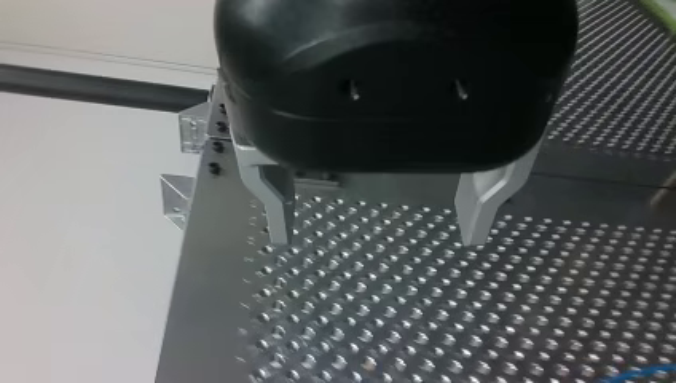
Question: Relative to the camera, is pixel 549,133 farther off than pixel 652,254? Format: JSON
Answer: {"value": true}

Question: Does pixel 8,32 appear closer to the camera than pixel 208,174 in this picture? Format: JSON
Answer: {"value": false}

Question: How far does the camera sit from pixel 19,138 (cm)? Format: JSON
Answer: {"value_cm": 44.3}

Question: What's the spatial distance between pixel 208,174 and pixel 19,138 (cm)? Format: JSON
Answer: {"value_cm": 18.3}

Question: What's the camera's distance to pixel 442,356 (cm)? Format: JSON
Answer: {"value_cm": 33.5}

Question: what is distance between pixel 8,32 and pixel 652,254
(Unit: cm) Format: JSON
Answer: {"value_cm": 72.8}

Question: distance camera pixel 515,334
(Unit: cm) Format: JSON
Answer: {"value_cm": 35.9}

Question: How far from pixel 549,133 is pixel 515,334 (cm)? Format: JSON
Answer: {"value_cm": 30.5}

